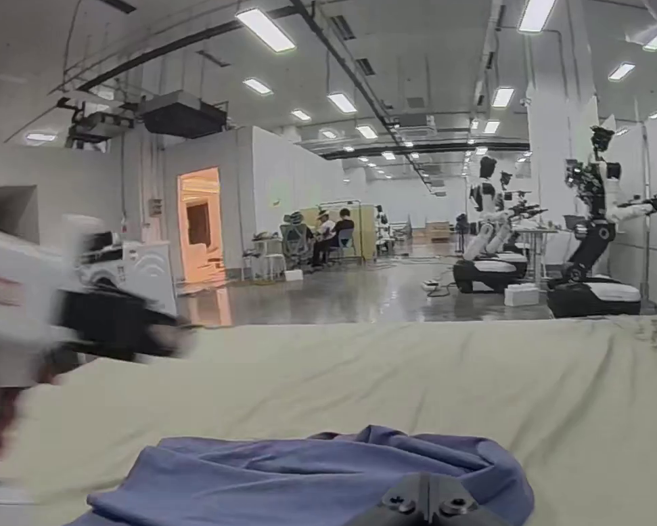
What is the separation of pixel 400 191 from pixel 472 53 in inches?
149.23

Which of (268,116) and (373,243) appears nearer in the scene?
(373,243)

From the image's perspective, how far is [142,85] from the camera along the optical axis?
760.8 cm

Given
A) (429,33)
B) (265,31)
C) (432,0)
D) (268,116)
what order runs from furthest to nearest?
(268,116) → (429,33) → (432,0) → (265,31)

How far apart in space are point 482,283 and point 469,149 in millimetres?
5021

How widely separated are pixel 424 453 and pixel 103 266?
124.36 inches

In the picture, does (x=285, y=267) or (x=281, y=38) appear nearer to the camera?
(x=281, y=38)

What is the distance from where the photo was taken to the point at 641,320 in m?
0.958

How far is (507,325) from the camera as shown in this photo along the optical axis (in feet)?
3.626

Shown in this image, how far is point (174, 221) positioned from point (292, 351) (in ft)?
27.710

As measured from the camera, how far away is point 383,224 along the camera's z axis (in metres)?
8.413

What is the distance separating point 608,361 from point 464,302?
3192 mm

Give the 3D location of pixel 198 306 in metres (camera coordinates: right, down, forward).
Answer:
(-1.806, 0.540, 5.188)

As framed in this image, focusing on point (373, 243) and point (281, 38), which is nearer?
point (281, 38)

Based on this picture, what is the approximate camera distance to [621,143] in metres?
3.176

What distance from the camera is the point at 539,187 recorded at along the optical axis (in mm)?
5748

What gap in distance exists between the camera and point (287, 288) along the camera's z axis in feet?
19.796

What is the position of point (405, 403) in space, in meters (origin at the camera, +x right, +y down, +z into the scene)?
(0.130, 0.247, 0.635)

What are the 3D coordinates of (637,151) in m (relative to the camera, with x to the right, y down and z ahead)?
(2.892, -1.241, 2.838)

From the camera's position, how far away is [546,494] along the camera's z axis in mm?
330

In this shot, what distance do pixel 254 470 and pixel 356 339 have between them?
67.3 cm

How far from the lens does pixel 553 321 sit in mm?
1082

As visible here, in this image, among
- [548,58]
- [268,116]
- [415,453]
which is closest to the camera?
[415,453]
